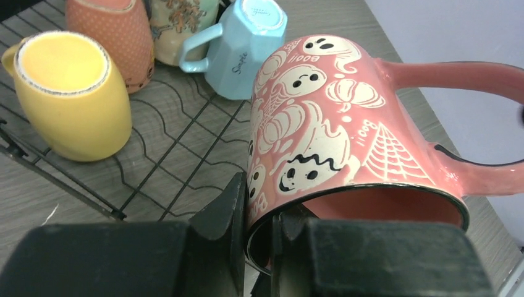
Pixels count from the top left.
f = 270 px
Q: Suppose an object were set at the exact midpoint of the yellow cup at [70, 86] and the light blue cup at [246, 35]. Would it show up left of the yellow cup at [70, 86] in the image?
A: no
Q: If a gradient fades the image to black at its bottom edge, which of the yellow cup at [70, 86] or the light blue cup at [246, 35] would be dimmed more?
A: the yellow cup
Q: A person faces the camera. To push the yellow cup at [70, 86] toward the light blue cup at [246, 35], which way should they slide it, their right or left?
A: left
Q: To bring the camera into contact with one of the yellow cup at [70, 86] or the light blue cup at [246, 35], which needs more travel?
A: the light blue cup
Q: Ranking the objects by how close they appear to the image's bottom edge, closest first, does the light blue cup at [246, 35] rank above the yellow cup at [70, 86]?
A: no
